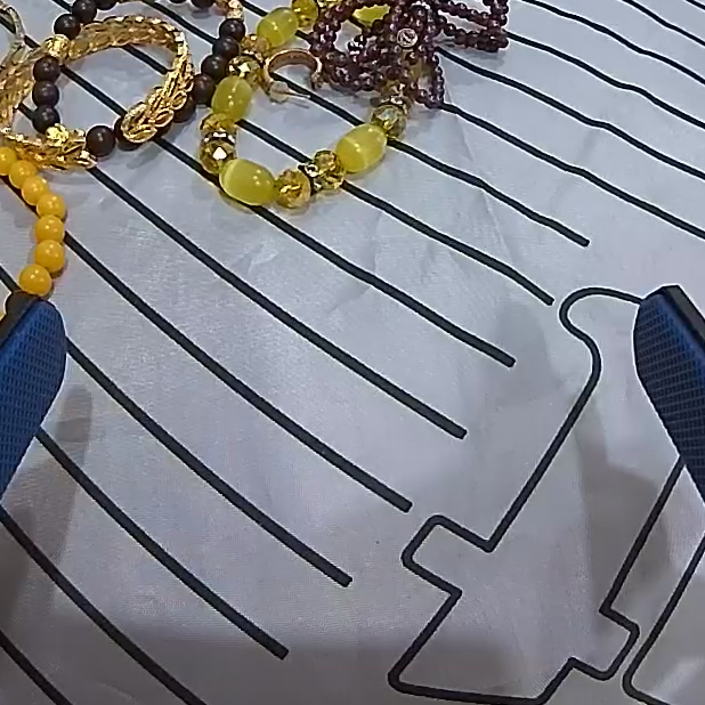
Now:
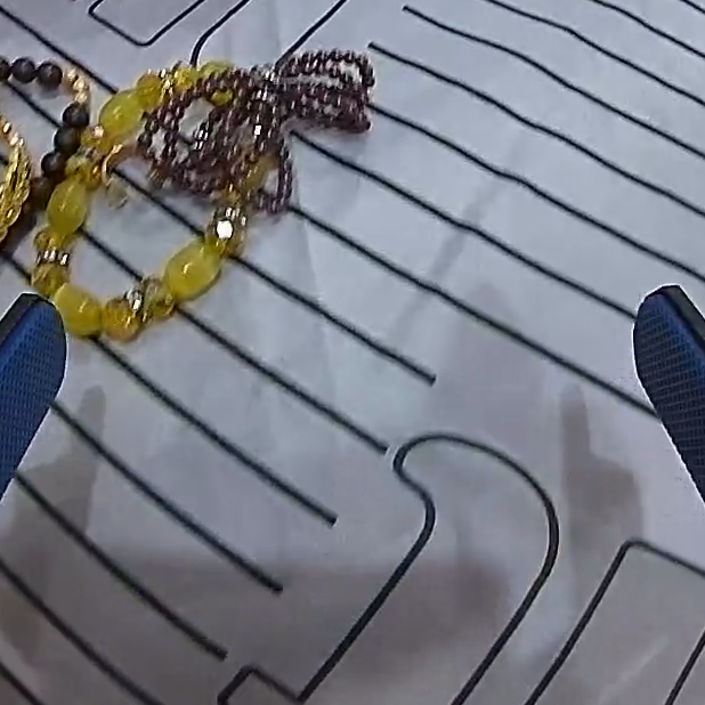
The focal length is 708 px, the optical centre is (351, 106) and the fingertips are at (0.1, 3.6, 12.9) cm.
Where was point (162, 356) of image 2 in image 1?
[332, 223]
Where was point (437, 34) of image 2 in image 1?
out of view
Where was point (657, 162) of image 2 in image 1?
out of view
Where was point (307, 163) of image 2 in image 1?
[454, 72]
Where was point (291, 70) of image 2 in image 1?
out of view
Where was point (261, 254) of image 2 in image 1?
[421, 141]
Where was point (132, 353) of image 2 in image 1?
[302, 221]
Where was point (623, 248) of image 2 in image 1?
out of view
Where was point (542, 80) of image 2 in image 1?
[647, 19]
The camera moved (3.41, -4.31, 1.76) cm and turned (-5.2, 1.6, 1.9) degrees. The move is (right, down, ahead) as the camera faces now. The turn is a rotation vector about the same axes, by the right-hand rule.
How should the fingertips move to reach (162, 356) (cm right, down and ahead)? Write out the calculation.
In image 1: (332, 223)
Lens distortion: too large to triangulate
Depth ≈ 14.7 cm
Right of the camera ≈ -4.2 cm
Down from the camera ≈ 5.6 cm
Offset = (right, down, depth) - fingertips = (-4.2, 5.6, 14.7) - (0.1, 3.6, 12.9) = (-4.3, 2.0, 1.8) cm
Between the fingers? no
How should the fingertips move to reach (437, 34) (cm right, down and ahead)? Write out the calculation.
In image 1: out of view, so can't triangulate
Depth ≈ 20.8 cm
Right of the camera = (x - centre x) · depth / focal length = (437 - 351) · 20.8 / 708 = 2.5 cm
Down from the camera = (y - centre y) · depth / focal length = (34 - 106) · 20.8 / 708 = -2.1 cm
Offset = (right, down, depth) - fingertips = (2.5, -2.1, 20.8) - (0.1, 3.6, 12.9) = (2.4, -5.7, 7.9) cm
Between the fingers? no
